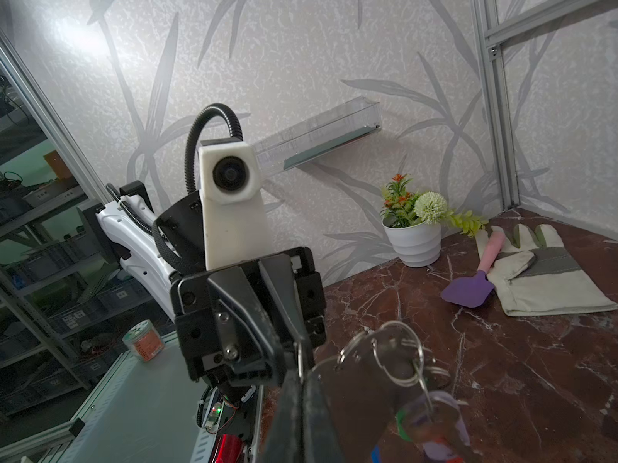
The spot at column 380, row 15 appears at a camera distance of 61.2 centimeters.
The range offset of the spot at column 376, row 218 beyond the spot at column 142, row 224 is 41.0 centimeters.
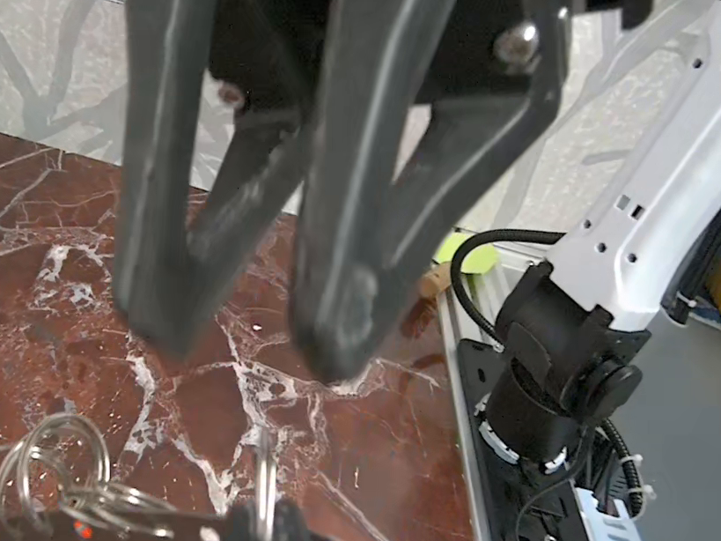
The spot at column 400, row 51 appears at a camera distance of 7.3 centimeters.
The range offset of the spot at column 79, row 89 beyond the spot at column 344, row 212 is 61.0 centimeters.
